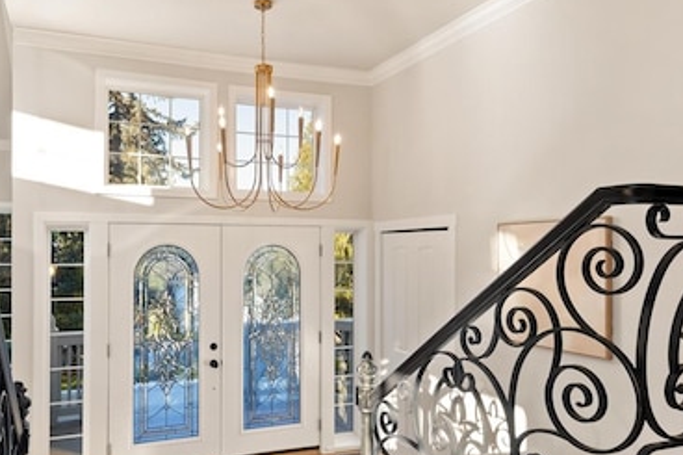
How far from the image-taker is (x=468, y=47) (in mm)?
3923

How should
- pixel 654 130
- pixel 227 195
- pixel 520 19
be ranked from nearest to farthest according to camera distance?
pixel 654 130
pixel 520 19
pixel 227 195

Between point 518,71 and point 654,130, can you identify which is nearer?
point 654,130

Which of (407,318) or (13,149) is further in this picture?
(407,318)

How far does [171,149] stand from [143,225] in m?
0.64

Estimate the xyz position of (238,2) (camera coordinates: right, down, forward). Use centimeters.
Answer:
(-65, -138, 350)

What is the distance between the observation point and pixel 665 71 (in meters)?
2.79

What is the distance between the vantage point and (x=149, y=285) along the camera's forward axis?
13.5ft

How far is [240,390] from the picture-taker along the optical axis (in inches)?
173

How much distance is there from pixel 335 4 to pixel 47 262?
2585 mm

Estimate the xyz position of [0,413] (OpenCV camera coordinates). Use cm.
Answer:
(-84, 46, 128)

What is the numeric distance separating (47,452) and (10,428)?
2.80 meters

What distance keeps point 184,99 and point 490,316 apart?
2.76 meters

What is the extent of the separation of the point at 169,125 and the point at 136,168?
427mm

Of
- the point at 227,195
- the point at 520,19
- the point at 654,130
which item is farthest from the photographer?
the point at 227,195

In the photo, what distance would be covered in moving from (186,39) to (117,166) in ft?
3.45

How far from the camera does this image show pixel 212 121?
4385mm

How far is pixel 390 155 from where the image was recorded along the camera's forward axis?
478 centimetres

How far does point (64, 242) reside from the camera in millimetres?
3940

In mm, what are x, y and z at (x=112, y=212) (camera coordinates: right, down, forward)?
(-1685, -108, 3974)

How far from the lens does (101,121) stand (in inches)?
156

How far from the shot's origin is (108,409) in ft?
12.8

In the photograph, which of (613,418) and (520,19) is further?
(520,19)
